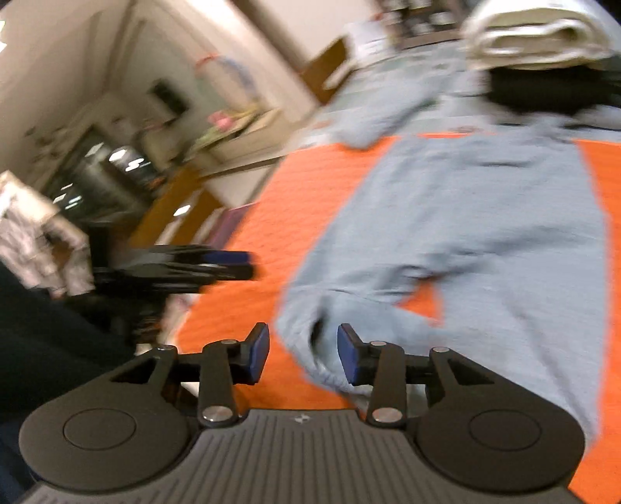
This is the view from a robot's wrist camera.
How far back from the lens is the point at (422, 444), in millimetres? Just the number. 45
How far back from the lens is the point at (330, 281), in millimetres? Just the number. 406
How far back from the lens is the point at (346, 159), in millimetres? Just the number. 570
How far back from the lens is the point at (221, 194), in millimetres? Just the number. 3307
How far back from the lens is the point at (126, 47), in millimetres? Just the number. 2466
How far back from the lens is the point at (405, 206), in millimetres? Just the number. 400
